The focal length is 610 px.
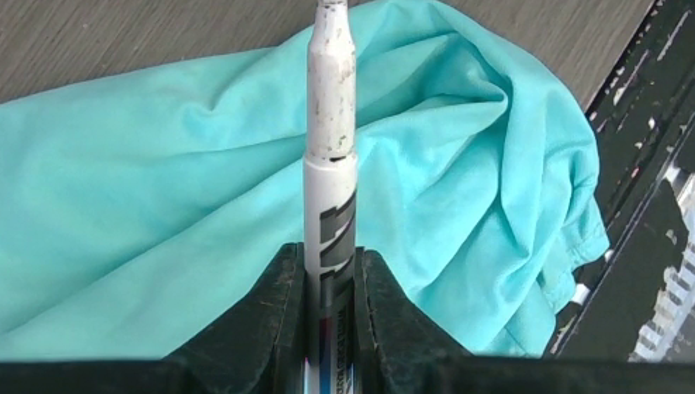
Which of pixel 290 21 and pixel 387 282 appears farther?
pixel 290 21

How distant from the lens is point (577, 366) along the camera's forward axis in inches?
1.39

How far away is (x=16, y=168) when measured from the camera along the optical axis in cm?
26.8

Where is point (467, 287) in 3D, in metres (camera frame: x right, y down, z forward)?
(0.060, 0.045, 0.307)

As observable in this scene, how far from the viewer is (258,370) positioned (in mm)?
73

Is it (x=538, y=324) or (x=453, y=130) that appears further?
(x=538, y=324)

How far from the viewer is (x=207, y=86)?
0.954ft

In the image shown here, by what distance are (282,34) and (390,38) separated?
0.058m

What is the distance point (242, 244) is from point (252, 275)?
0.016 m

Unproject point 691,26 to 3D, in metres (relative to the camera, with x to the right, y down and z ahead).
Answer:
(0.214, -0.107, 0.379)

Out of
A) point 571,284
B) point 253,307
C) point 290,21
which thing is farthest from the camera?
point 571,284

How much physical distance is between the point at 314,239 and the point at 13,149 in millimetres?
213

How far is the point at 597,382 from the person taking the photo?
1.36 inches

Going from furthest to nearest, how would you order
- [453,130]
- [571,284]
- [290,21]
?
1. [571,284]
2. [290,21]
3. [453,130]

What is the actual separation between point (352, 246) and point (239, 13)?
229mm

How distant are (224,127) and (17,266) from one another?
117mm

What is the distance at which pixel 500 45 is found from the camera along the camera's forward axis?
28.9 centimetres

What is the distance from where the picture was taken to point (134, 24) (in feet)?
0.982

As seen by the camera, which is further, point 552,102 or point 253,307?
point 552,102

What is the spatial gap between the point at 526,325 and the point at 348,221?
0.807 ft

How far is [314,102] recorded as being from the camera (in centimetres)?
10.0

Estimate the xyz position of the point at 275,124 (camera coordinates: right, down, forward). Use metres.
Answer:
(-0.036, -0.036, 0.299)

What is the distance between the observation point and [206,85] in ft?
0.957
